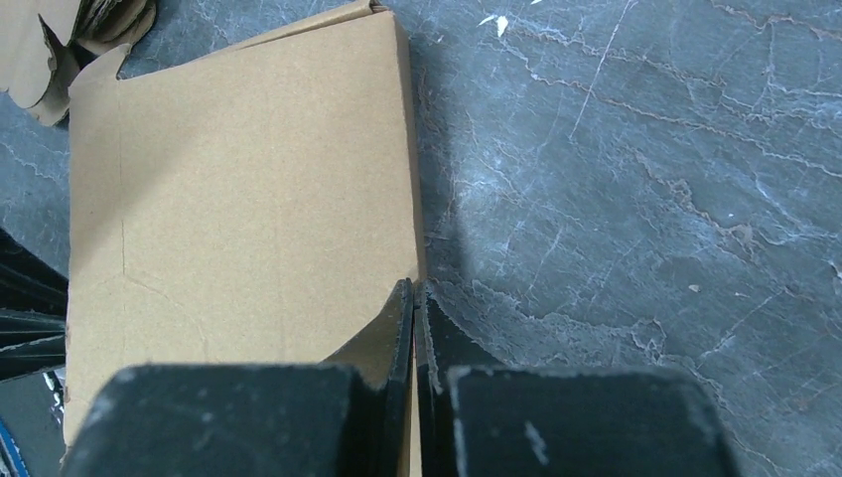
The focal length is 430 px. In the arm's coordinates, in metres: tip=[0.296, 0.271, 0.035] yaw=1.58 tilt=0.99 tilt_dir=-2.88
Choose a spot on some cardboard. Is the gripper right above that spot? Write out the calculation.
Cardboard: at (246, 242)
Where the gripper would land: (442, 284)
Offset right in the picture ~ -0.074 m
Offset up in the picture ~ 0.017 m
Picture right, in the arm's axes = (cos(yaw), sin(yaw)) = (cos(1.58), sin(1.58)) = (-0.009, 1.000)
Picture up, in the arm's axes = (-sin(yaw), cos(yaw)) = (-1.000, -0.009)
Move = offset right * picture right + offset up * picture up = -0.074 * (-0.009, 1.000) + 0.017 * (-1.000, -0.009) = (-0.016, -0.074) m
Target = tip + move = (0.296, 0.271) + (-0.016, -0.074) = (0.280, 0.197) m
Length of the move = sqrt((-0.016)**2 + (-0.074)**2) = 0.076 m
Lined up (within 0.02 m)? 0.076 >= 0.02, so no
